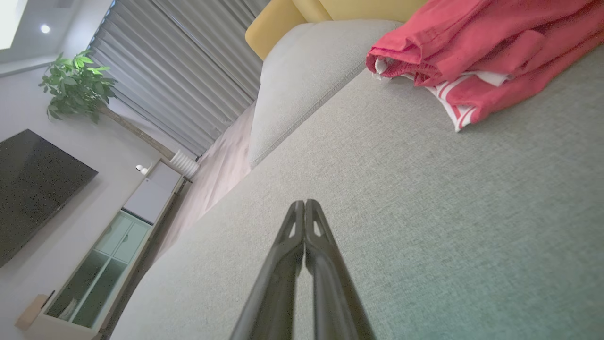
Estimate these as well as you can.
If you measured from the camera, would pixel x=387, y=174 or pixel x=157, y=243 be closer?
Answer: pixel x=387, y=174
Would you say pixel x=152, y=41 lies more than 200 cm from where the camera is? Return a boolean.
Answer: True
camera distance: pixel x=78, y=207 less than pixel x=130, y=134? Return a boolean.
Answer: True
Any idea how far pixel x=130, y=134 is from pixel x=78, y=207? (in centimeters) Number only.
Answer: 135
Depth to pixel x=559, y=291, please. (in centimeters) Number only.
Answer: 10
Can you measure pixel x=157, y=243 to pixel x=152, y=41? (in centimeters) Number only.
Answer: 266
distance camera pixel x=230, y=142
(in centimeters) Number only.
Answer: 289
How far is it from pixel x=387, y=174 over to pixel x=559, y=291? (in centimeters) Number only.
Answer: 12
